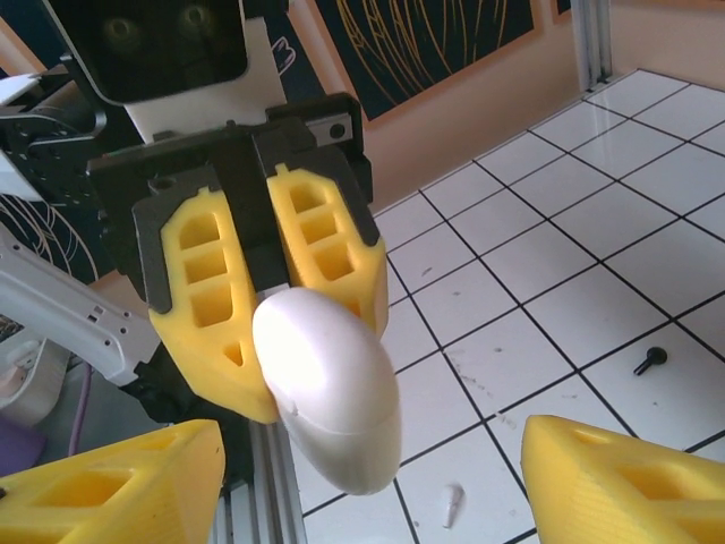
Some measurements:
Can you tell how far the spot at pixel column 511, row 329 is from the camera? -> 48.0 cm
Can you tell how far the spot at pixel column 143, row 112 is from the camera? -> 13.7 cm
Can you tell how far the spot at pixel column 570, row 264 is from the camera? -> 50.6 cm
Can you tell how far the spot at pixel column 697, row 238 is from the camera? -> 46.1 cm
